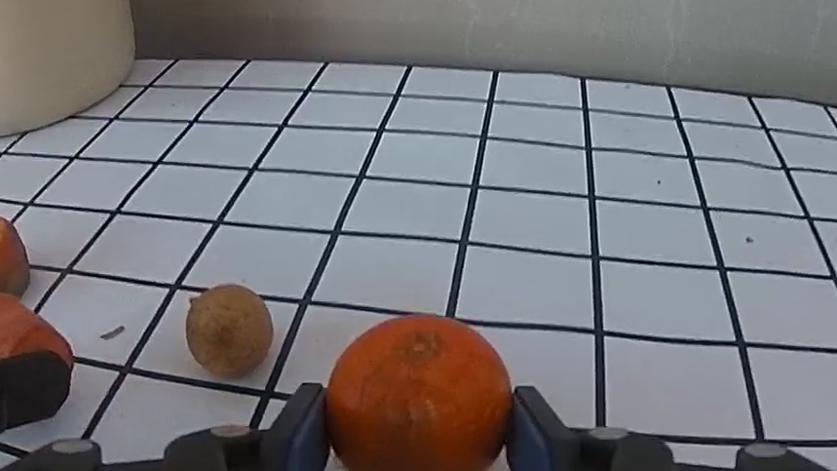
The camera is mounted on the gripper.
The width of the little brown round fruit seen at (228,323) is 25mm.
Checking the little brown round fruit seen at (228,323) against the small smooth orange seen at (417,393), the farther from the camera turns out to be the little brown round fruit.
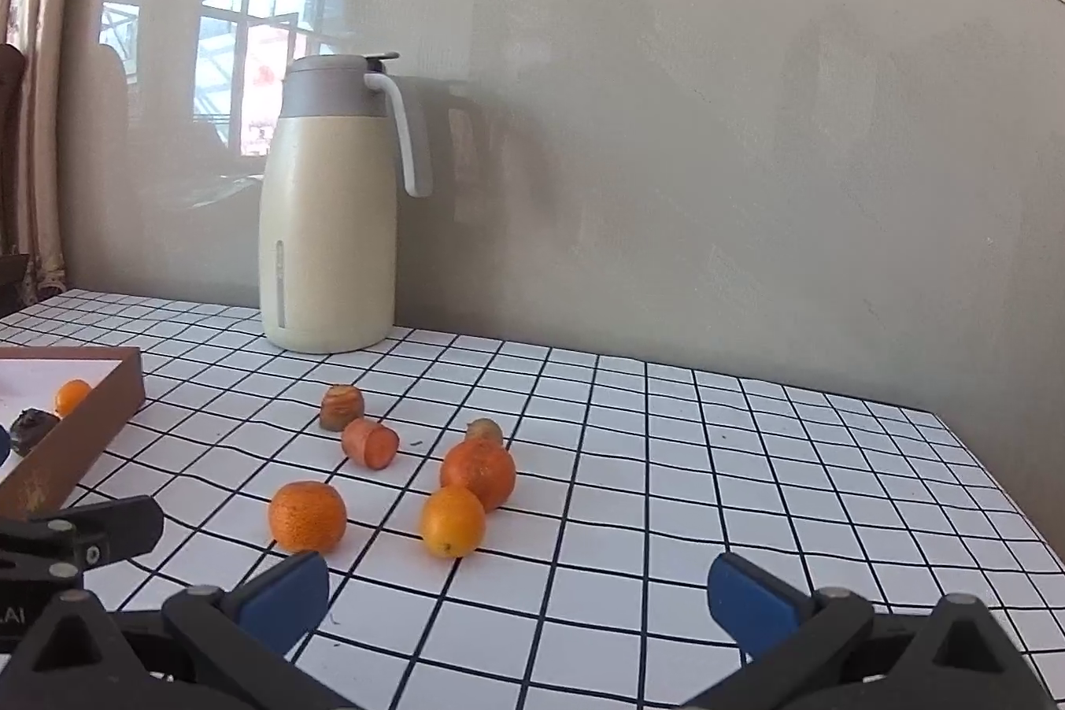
The width of the small smooth orange seen at (453,517) is 33mm.
Checking the cream thermos jug against the shallow brown box, the farther from the camera turns out to be the cream thermos jug.
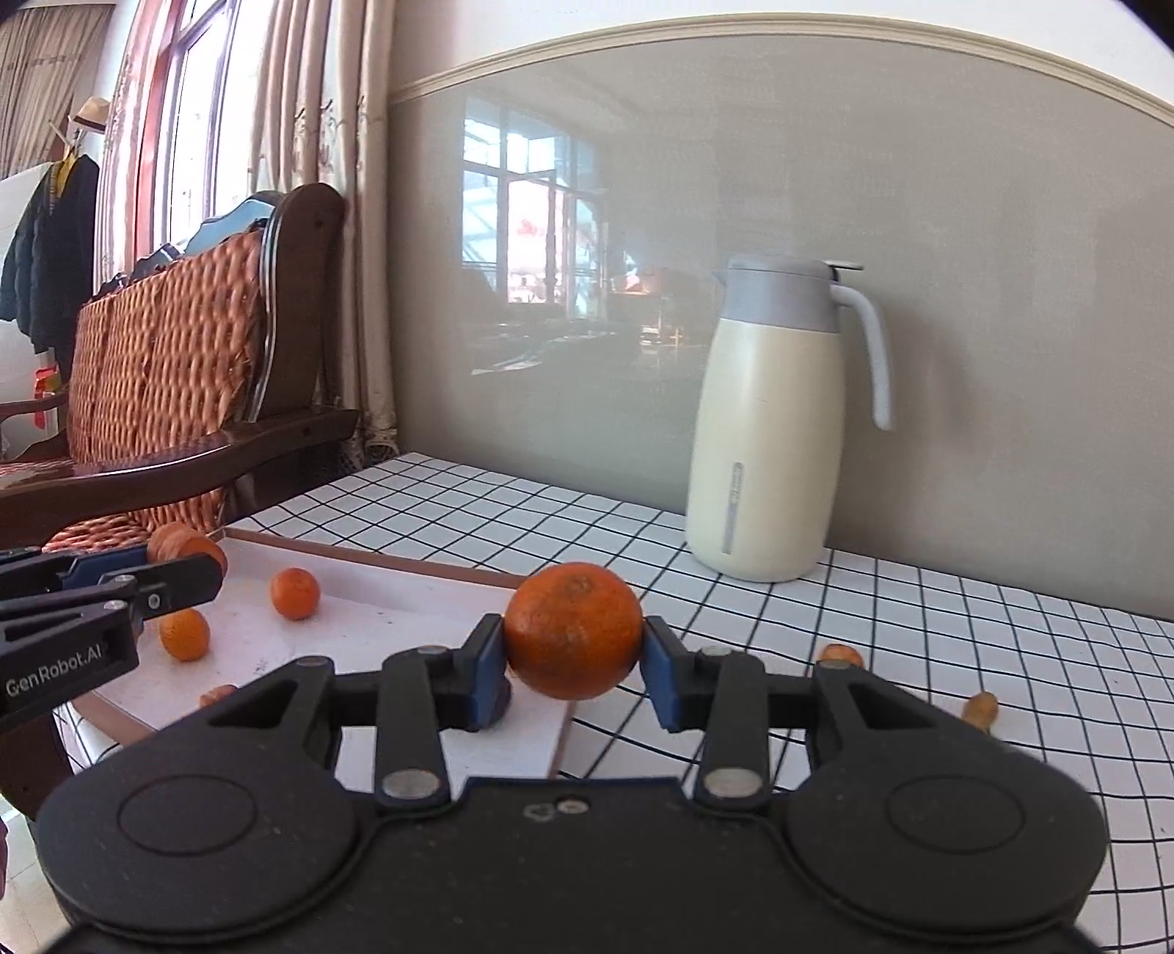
The width of the brown fruit seen at (572,621) is 34mm.
Checking the brown fruit seen at (572,621) against the jug, the farther from the camera turns out to be the jug.
